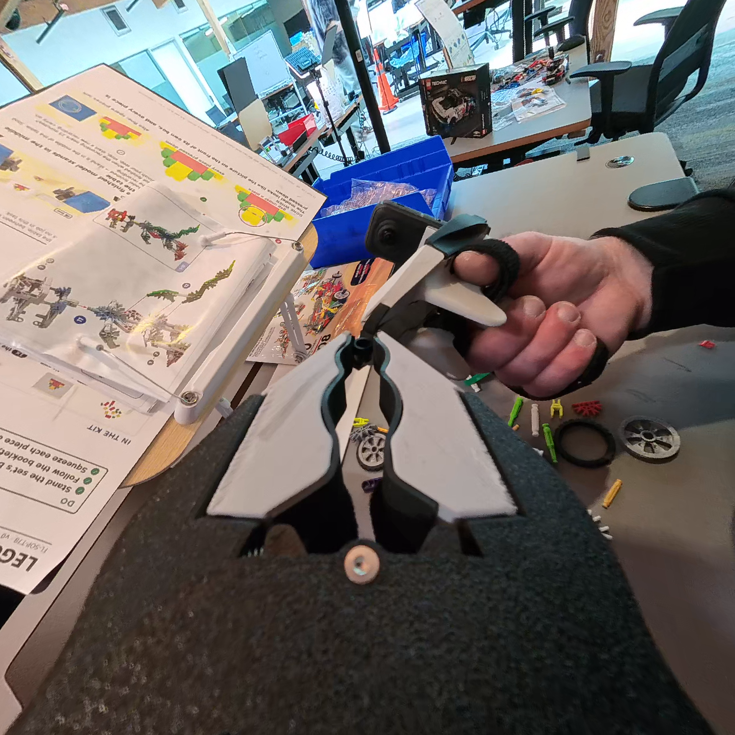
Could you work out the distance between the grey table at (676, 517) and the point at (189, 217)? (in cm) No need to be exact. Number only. 49
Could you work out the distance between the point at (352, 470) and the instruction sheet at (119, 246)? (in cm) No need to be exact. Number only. 31
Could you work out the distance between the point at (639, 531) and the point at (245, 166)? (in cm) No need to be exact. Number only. 52
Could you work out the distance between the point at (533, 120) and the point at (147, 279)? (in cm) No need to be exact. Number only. 184
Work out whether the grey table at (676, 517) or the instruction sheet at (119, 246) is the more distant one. instruction sheet
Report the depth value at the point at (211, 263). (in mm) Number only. 296
